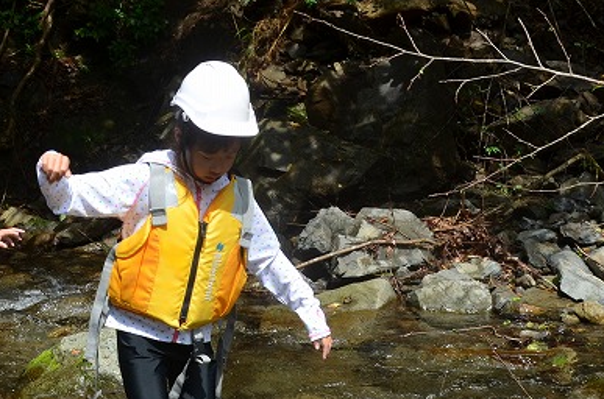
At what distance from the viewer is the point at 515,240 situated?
940cm

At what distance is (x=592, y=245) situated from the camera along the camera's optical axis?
30.4 feet

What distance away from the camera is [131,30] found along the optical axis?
11315mm

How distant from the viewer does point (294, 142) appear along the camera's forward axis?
9.95 metres

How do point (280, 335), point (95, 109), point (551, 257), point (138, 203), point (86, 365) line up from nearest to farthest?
point (138, 203) < point (86, 365) < point (280, 335) < point (551, 257) < point (95, 109)

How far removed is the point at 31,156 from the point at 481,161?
12.9 ft

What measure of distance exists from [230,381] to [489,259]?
3047mm

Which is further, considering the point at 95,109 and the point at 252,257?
the point at 95,109

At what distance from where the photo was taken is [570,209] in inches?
384

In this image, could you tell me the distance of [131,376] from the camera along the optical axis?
14.7 feet

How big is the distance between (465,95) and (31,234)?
12.8ft

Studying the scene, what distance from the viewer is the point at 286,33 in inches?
435

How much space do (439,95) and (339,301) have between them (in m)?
2.59

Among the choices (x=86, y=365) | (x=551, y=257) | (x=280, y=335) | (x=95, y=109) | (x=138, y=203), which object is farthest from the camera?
(x=95, y=109)

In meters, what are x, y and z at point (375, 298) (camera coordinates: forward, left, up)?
(8.24, -0.48, -0.66)

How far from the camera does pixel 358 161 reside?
32.3ft

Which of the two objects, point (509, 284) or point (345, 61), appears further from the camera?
point (345, 61)

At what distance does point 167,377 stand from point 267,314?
3473mm

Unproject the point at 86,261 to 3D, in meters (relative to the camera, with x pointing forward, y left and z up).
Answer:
(9.40, 1.68, -0.48)

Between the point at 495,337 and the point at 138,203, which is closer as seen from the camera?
the point at 138,203

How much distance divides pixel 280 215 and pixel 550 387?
3.37 meters

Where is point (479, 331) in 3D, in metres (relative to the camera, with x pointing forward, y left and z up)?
(7.85, -1.11, -0.83)

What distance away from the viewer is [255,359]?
23.5 ft
